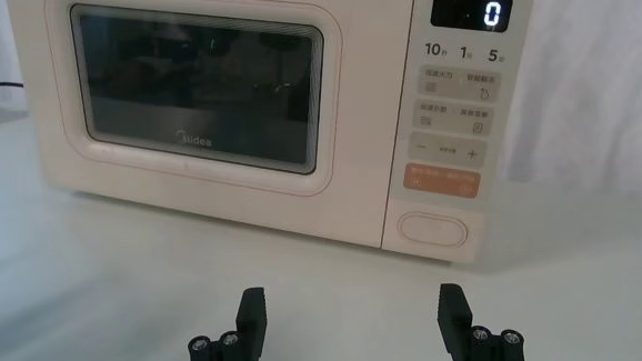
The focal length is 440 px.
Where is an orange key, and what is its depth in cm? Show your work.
Position in the image: (442, 180)
Endpoints: (404, 174), (478, 186)
Size in pixels = sqrt((478 - 404)^2 + (186 - 174)^2) = 75 px
Actual size: about 5.8 cm
Distance = focal length * actual size / size in pixels = 440 * 5.8 / 75 = 34.0 cm
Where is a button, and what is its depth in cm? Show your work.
Position in the image: (432, 230)
Endpoints: (397, 225), (468, 235)
Size in pixels = sqrt((468 - 397)^2 + (235 - 225)^2) = 72 px
Actual size: about 5.8 cm
Distance = focal length * actual size / size in pixels = 440 * 5.8 / 72 = 35.4 cm
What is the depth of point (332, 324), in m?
0.32
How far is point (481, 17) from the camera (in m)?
0.30
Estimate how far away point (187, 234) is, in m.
0.40
